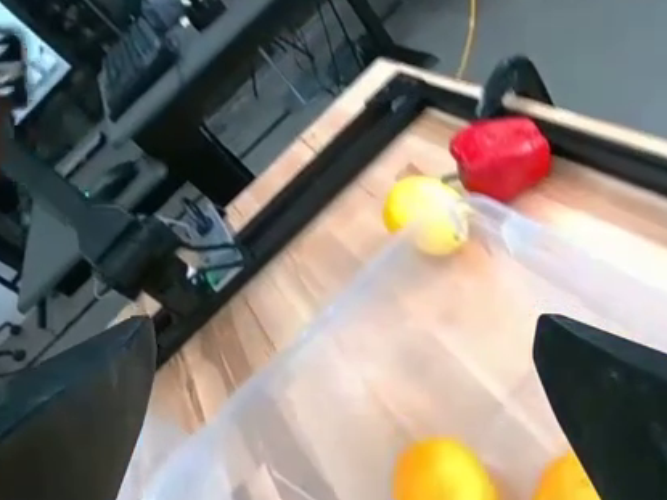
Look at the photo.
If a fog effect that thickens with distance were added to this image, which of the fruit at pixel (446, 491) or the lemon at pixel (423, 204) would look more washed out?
the lemon
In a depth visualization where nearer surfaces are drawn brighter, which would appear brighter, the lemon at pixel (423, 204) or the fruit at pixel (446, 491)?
the fruit
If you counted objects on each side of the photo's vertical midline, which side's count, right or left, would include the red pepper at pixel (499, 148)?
right
